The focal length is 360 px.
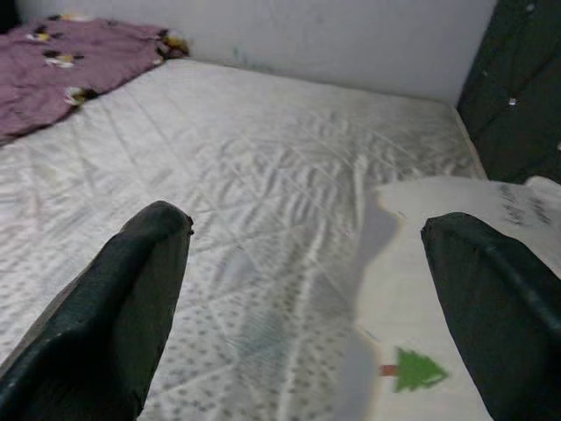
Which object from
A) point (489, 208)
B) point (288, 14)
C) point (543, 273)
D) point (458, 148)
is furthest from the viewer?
point (288, 14)

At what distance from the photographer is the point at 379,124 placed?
1085mm

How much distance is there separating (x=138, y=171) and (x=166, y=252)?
75.0 cm

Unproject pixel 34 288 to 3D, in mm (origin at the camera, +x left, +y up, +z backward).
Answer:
(351, -115, -507)

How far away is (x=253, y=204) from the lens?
0.718 meters

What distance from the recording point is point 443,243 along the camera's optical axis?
9.3 cm

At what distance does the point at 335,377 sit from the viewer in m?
0.456

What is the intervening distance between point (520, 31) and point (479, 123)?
0.235 meters

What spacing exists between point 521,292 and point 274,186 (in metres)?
0.716

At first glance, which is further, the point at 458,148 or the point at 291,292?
the point at 458,148

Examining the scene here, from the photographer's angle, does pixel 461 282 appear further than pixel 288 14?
No

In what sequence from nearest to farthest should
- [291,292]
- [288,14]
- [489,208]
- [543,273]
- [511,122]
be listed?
[543,273]
[489,208]
[291,292]
[511,122]
[288,14]

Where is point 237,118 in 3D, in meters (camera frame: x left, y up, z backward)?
(0.125, 0.257, -1.029)

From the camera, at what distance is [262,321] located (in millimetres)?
506

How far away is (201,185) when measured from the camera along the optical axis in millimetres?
750

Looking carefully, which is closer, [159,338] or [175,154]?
[159,338]

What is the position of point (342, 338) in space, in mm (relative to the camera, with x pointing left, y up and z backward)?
(-86, -184, -502)

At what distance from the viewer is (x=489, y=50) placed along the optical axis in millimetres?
1051

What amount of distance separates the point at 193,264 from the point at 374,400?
1.148 ft

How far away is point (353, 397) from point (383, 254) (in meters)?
0.181

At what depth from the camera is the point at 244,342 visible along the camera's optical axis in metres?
0.477

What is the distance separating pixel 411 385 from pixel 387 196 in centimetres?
33.3

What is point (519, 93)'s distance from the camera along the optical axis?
81.8 centimetres
